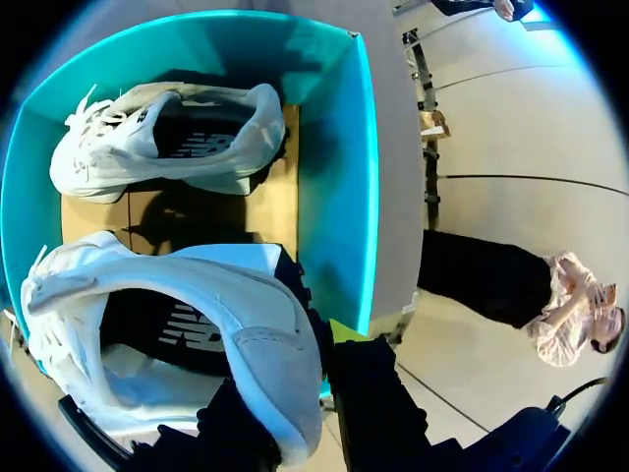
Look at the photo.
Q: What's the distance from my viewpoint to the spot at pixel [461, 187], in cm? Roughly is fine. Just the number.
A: 107
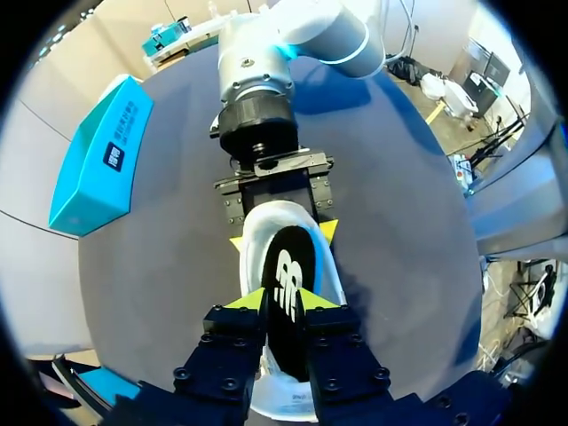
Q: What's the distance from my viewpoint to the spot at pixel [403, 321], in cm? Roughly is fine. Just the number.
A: 19
